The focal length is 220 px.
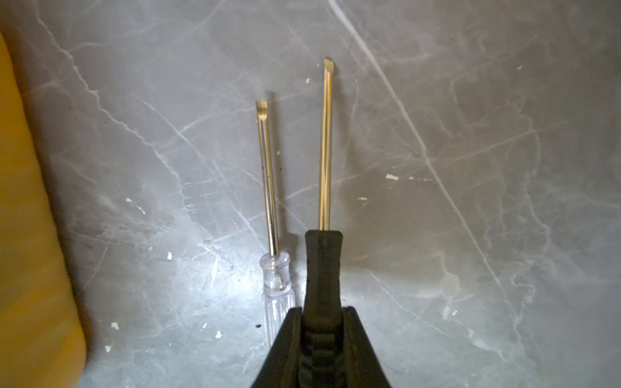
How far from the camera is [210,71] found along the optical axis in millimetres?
104

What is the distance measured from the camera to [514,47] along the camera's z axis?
9.6cm

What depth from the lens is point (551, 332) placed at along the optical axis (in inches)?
4.72

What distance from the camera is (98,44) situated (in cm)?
10.4

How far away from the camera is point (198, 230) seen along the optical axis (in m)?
0.119

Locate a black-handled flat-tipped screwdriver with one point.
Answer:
(323, 262)

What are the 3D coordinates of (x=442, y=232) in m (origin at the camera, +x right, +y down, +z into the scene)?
(0.067, 0.018, 0.113)

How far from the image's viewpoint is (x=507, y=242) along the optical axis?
4.40 inches

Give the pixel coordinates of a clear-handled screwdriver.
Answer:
(276, 279)

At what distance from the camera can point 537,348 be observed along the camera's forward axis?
0.122m

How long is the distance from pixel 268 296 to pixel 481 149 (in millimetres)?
130

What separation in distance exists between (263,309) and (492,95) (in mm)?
154

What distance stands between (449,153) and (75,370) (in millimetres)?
235

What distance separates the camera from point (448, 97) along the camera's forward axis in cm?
10.1

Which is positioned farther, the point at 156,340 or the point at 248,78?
the point at 156,340

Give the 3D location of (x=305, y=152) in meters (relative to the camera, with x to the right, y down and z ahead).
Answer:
(-0.004, -0.020, 0.108)

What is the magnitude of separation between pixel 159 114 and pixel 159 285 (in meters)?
0.089

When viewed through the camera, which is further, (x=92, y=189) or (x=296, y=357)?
(x=92, y=189)

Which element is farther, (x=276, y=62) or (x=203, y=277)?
(x=203, y=277)
